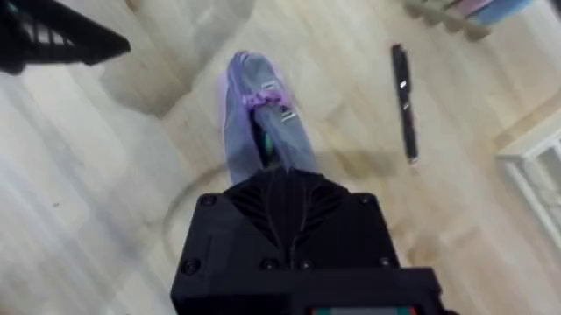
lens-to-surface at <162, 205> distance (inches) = 14
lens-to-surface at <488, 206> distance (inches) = 15
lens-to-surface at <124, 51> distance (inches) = 9
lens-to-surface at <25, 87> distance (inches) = 13
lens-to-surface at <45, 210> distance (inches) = 13
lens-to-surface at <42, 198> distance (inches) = 13
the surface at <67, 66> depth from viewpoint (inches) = 13
